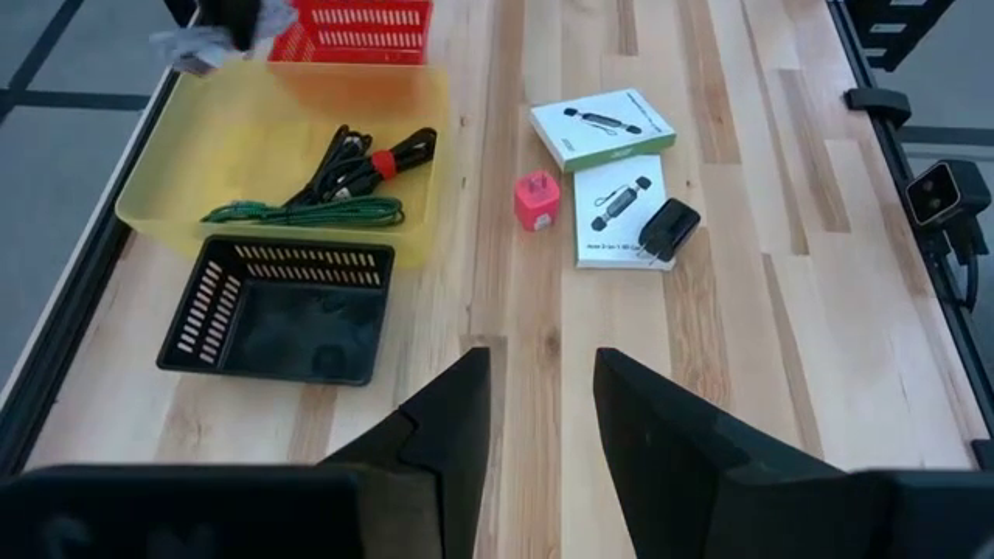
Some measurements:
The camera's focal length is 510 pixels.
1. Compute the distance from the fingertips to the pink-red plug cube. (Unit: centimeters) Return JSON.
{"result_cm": 34.0}
